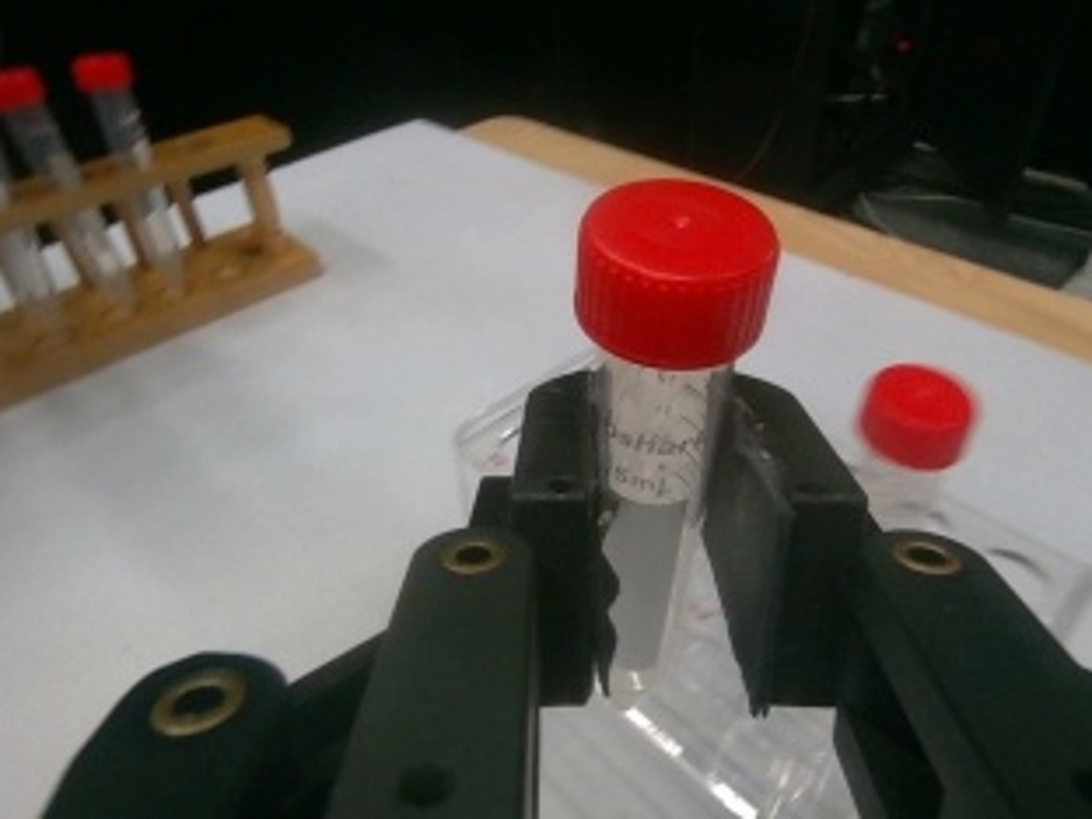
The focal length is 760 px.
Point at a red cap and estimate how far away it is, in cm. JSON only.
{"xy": [677, 267], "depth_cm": 6.2}
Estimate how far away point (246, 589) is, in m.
0.271
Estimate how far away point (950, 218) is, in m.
1.829
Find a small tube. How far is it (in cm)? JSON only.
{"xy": [103, 71], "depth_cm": 33.6}
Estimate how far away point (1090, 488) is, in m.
0.297
